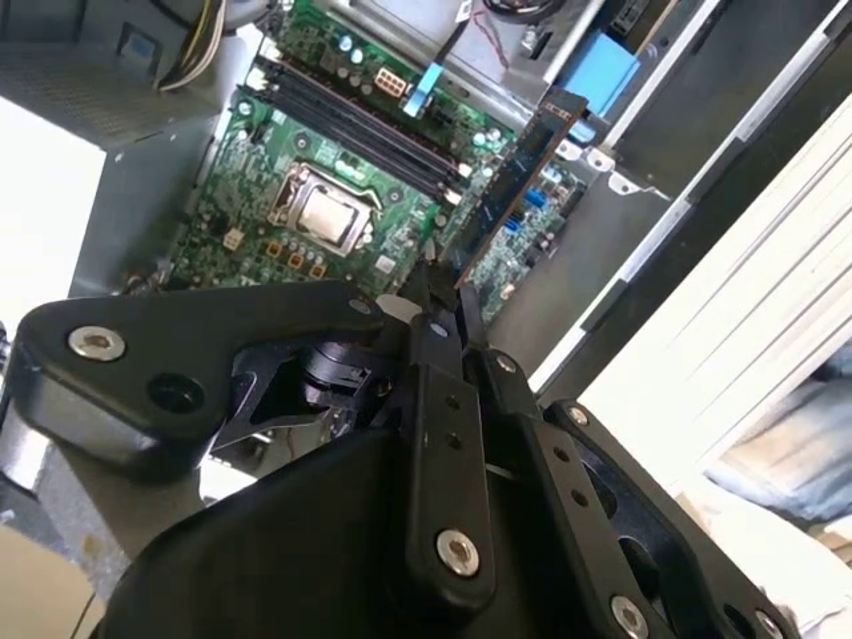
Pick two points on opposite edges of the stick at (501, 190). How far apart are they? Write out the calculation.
True size: about 5.8 cm
Edge pixels: (450, 262), (572, 93)
Apparent size = sqrt((572 - 450)^2 + (262 - 93)^2) = 208 px
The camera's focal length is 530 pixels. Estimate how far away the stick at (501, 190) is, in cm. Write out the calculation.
Depth = focal length * true size / apparent size = 530 * 5.8 / 208 = 14.8 cm
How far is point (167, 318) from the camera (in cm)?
7.8
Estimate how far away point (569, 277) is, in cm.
34.9
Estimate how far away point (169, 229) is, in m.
0.39
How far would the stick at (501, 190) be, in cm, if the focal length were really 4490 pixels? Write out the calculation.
Depth = focal length * true size / apparent size = 4490 * 5.8 / 208 = 125.2 cm
